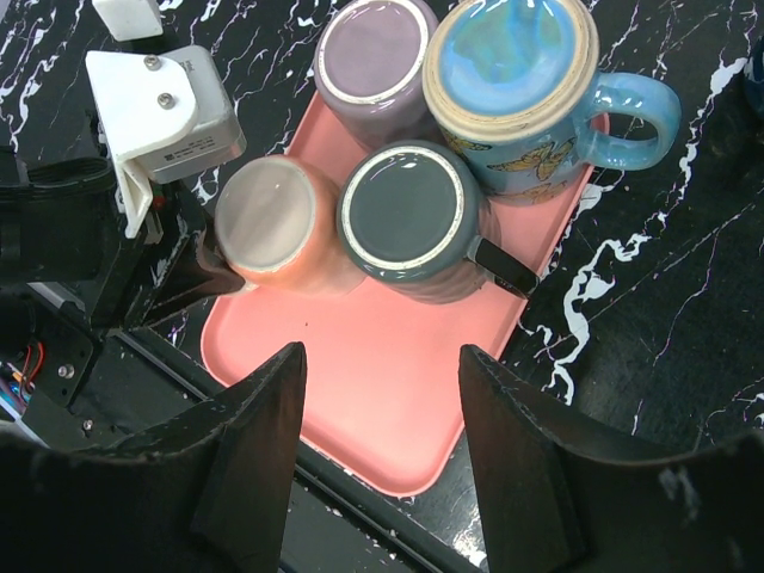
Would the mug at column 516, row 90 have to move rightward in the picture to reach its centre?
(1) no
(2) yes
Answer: 1
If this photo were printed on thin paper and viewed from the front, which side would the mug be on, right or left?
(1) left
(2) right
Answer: 2
